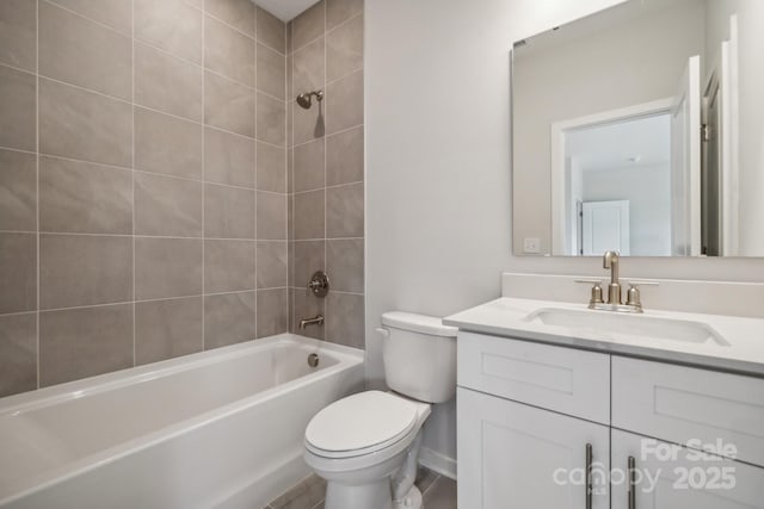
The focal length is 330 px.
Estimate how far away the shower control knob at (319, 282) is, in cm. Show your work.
Edge pixels: (319, 270), (319, 298)
True size ≈ 17.0 cm
Size in the image = 298 − 270 = 28 px
Depth = focal length × true size / size in the image = 330 × 17.0 / 28 = 200.4 cm
